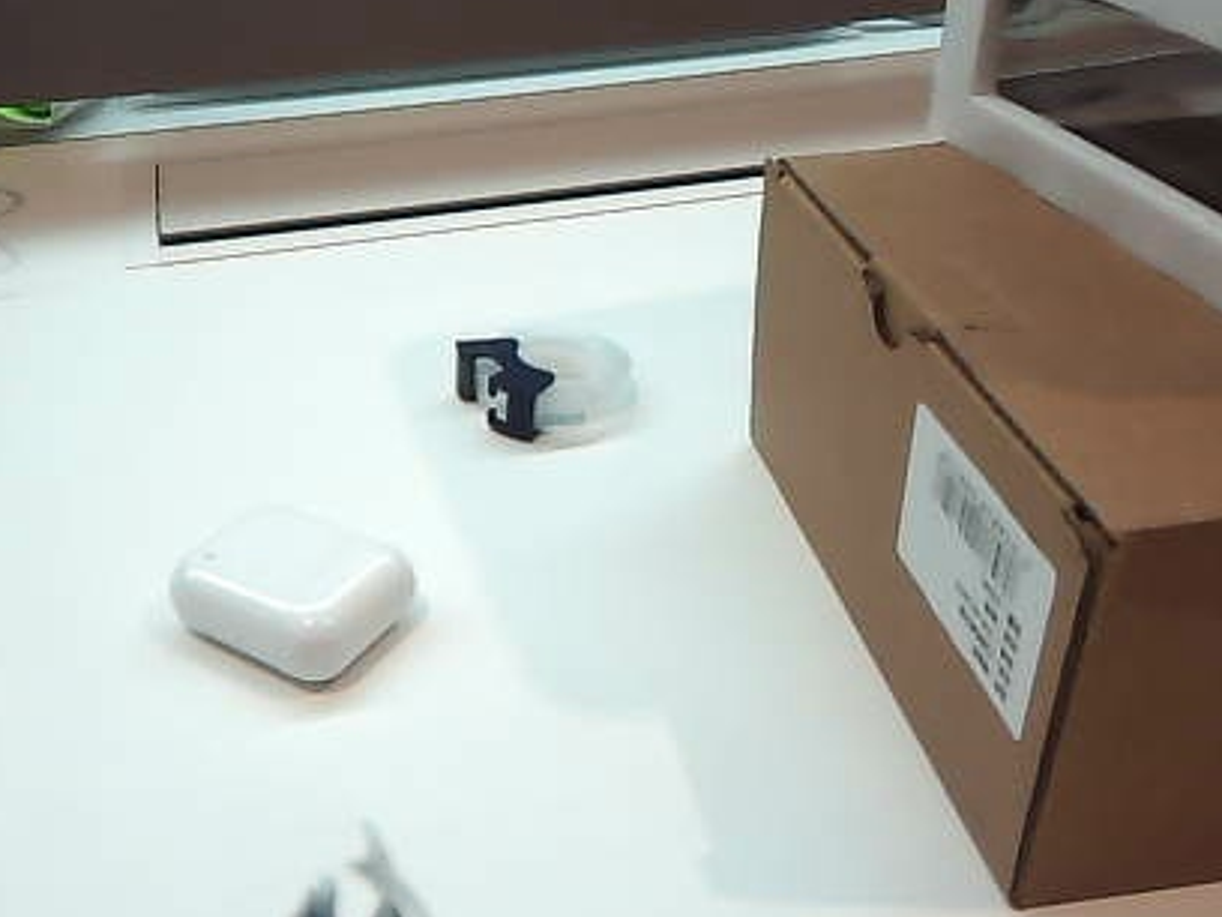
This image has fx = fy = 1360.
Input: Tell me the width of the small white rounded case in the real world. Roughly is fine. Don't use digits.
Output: Two inches
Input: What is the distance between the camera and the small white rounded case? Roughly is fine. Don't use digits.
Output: Twelve inches
